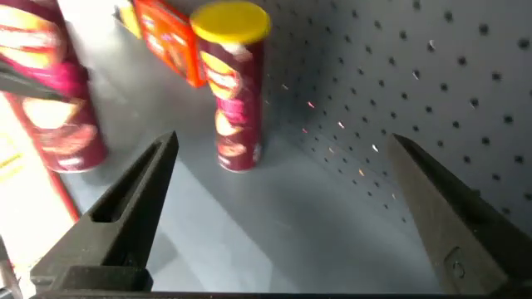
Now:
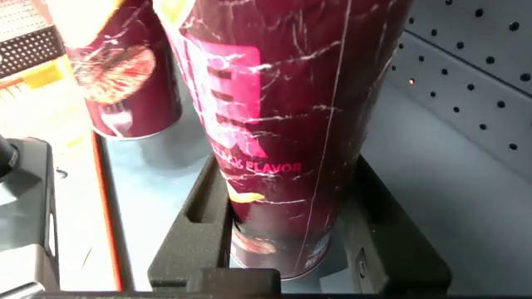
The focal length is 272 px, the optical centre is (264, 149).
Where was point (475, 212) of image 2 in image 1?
[286, 177]
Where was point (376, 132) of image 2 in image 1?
hidden
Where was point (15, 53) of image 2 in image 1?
out of view
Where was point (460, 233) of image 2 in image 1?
[277, 189]
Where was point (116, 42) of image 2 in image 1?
[73, 120]
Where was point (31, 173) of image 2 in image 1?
out of view
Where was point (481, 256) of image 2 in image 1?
[286, 198]
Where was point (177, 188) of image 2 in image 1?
hidden
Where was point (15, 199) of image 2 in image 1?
out of view
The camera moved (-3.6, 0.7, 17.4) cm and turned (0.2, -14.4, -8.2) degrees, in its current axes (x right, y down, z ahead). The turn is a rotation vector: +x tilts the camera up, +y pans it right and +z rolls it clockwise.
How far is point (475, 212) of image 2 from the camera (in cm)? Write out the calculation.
Match in image 1: (286, 177)
Lens distortion: small
Corrected for the turn = (286, 177) rotated by (-0.2, 14.4, 8.2) degrees = (353, 188)
Shift in x = 353 - 475 = -122 px
Pixels from centre = 353 - 264 = 89 px
Depth = (focal length * move right - pixels from centre * move ahead) / shift = (272 * (-3.6) - 89 * 17.4) / (-122) = (-979.2 - 1548.6) / (-122) = -2527.8 / (-122) = 20.7 cm
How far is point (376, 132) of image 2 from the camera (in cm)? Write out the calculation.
Match in image 1: hidden, so can't triangulate
Depth ≈ 25.5 cm
